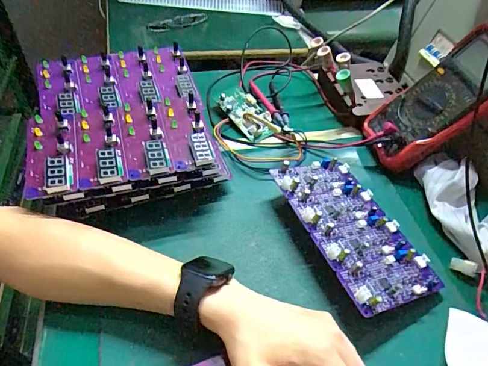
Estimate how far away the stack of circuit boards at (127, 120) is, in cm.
46.3
